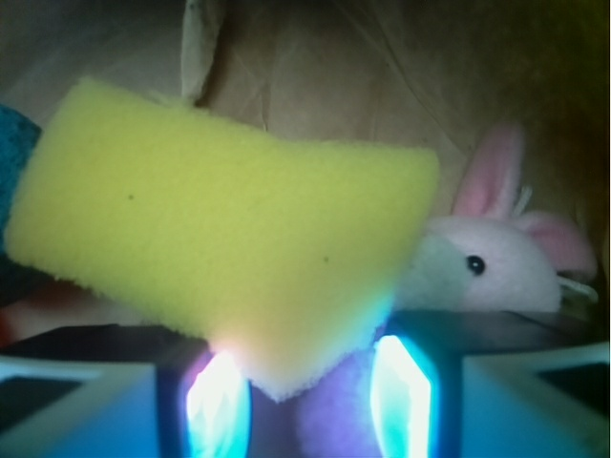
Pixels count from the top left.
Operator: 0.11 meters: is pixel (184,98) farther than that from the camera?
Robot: nope
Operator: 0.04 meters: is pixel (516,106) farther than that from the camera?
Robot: yep
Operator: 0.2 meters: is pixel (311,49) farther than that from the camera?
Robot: nope
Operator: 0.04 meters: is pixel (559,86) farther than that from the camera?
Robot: yep
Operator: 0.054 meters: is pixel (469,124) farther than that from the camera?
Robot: yep
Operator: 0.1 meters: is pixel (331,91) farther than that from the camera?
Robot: nope
